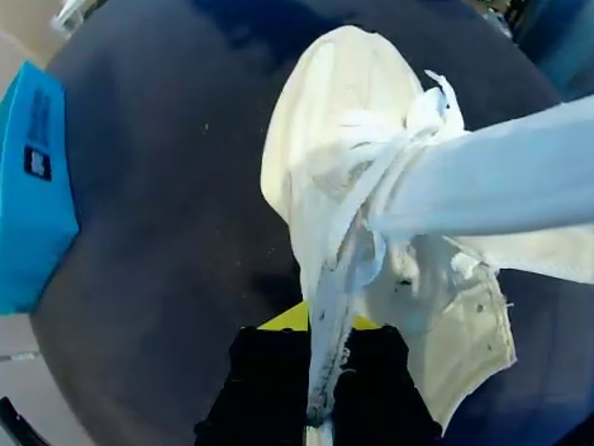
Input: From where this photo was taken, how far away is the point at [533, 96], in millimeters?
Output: It's 201 millimeters away.
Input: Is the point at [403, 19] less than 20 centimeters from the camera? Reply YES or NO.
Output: NO
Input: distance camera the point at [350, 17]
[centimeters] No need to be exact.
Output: 25 centimeters from the camera.
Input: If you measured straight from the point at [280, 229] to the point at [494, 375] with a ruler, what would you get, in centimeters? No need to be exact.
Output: 26 centimeters or so.
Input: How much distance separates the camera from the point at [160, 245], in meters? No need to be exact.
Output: Its depth is about 0.26 meters.
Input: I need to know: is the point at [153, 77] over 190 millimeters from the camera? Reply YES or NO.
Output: YES
